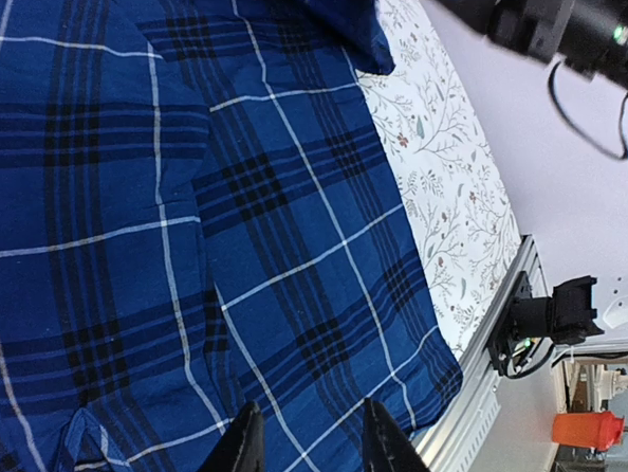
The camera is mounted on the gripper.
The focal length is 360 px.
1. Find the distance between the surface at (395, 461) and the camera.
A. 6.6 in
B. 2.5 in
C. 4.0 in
B.
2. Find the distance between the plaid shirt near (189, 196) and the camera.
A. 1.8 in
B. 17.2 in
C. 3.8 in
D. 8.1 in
D.
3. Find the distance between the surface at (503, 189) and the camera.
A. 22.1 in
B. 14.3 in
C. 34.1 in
A.
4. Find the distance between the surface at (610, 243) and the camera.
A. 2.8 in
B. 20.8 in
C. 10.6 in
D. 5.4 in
B.
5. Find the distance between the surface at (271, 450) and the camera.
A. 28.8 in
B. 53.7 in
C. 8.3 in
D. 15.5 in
C.
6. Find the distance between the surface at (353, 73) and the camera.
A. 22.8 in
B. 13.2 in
B.
